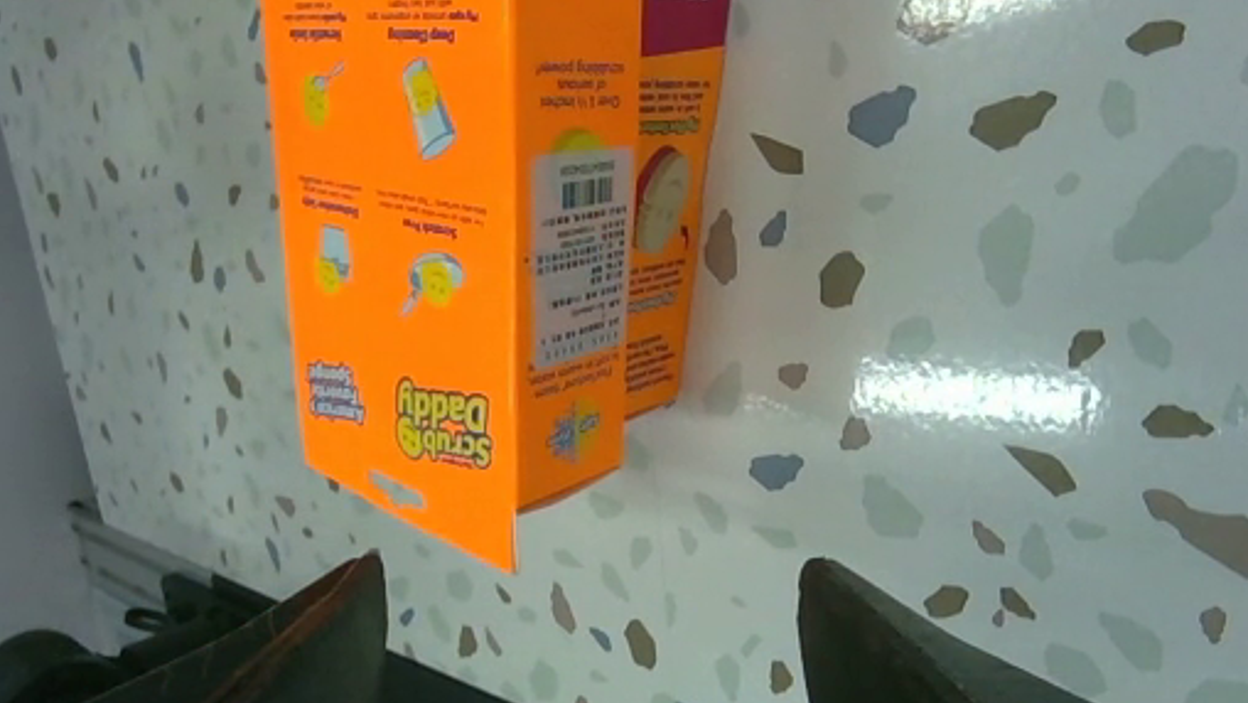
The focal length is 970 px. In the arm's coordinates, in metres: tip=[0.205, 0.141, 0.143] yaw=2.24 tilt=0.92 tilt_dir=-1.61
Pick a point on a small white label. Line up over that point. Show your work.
Small white label: at (583, 190)
Spot straight below the gripper: (974, 412)
Offset right in the image ≈ -0.072 m
Offset up in the image ≈ 0.053 m
Image right, in the arm's axes = (cos(yaw), sin(yaw)) = (cos(2.24), sin(2.24)) = (-0.620, 0.784)
Image up, in the arm's axes = (-sin(yaw), cos(yaw)) = (-0.784, -0.620)
Move = offset right × image right + offset up × image up = -0.072 × (-0.620, 0.784) + 0.053 × (-0.784, -0.620) = (0.003, -0.089) m
Target = tip + move = (0.205, 0.141) + (0.003, -0.089) = (0.208, 0.052) m
Length of the move = √(0.003² + (-0.089)²) = 0.089 m
Lined up before moving (within 0.02 m)? 0.089 ≥ 0.02, so no
